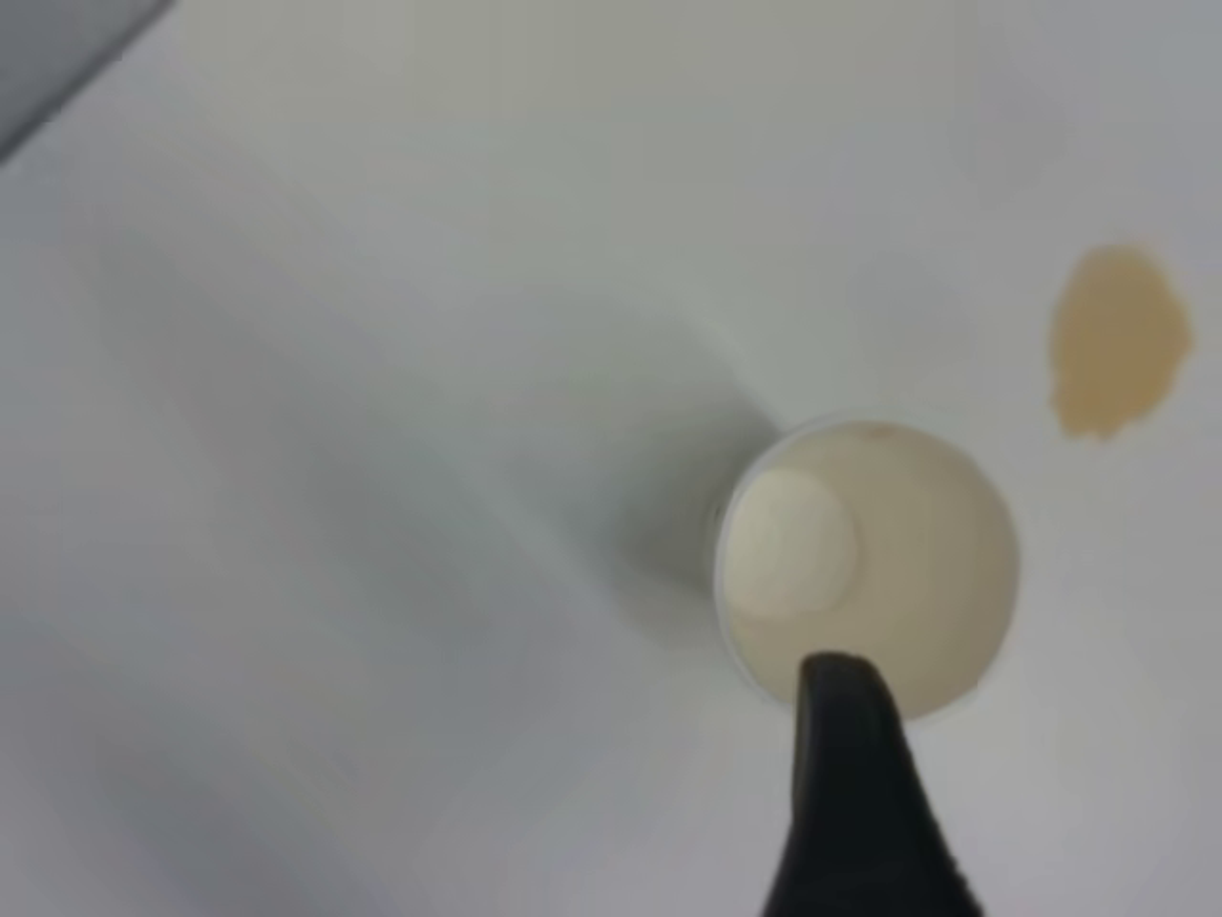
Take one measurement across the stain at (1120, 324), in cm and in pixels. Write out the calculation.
Physical size ≈ 7.3 cm
Edge pixels: (1120, 245), (1120, 428)
Apparent size = 428 - 245 = 183 px
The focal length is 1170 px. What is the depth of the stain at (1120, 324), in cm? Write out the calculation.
Depth = focal length · physical size / apparent size = 1170 · 7.3 / 183 = 46.7 cm
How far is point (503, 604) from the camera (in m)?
0.453
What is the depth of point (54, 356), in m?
0.435
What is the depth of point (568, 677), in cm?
45.6
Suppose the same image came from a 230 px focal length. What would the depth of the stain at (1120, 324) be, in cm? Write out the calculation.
Depth = focal length · physical size / apparent size = 230 · 7.3 / 183 = 9.2 cm
